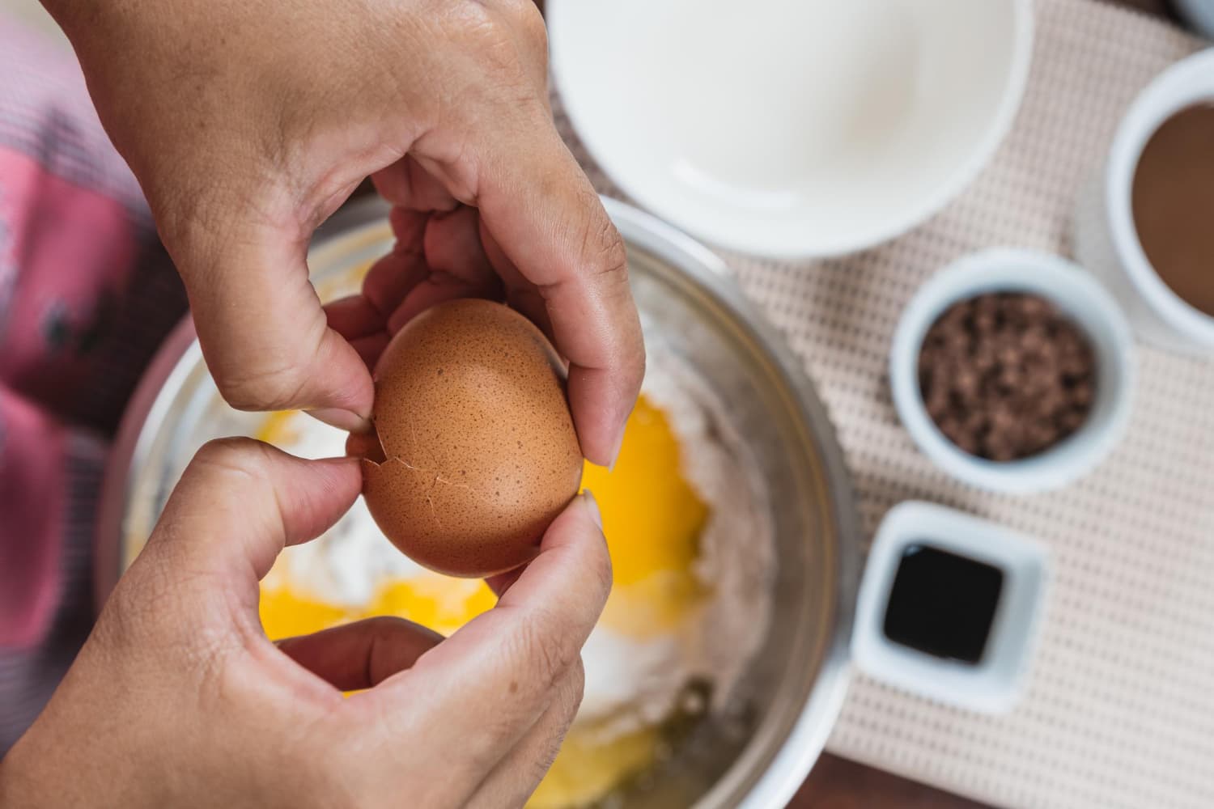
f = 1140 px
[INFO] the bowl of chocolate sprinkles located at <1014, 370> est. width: 0.069 metres
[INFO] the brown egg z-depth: 0.233 metres
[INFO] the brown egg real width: 0.041 metres
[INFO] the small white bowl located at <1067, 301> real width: 0.066 metres
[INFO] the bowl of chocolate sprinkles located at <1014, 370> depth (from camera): 0.313 metres
